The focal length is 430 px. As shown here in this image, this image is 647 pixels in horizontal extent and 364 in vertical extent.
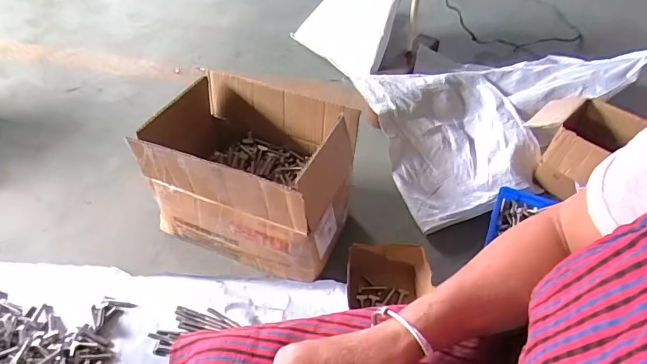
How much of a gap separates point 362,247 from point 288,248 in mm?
146

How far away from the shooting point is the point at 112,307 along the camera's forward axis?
31.31 inches

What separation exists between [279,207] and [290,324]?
0.510 meters

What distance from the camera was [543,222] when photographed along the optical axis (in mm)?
378

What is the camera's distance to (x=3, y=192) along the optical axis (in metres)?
1.000

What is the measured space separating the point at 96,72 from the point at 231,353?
4.183 feet

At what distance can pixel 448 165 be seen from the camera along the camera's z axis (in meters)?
1.047

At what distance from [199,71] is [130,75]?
0.212 meters

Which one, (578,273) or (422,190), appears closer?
(578,273)

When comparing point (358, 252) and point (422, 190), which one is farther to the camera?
point (422, 190)

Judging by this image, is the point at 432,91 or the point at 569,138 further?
the point at 432,91

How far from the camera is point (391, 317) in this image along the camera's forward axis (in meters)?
0.325

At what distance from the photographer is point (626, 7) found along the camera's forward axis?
1.495 metres

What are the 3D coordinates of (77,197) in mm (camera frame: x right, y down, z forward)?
(-553, 36, 963)

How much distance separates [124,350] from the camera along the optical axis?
2.439 ft

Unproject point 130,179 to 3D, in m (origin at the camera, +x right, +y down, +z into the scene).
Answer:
(-0.451, -0.006, 1.001)

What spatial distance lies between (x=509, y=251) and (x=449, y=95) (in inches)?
34.00

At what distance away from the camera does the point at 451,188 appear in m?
1.003

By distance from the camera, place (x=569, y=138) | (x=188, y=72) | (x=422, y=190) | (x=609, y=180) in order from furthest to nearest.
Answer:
(x=188, y=72)
(x=422, y=190)
(x=569, y=138)
(x=609, y=180)

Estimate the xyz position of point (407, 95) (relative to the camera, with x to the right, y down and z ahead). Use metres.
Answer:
(0.226, -0.232, 1.148)

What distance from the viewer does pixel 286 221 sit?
92.1 cm

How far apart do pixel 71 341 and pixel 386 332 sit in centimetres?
66.5

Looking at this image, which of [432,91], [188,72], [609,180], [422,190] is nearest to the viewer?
[609,180]
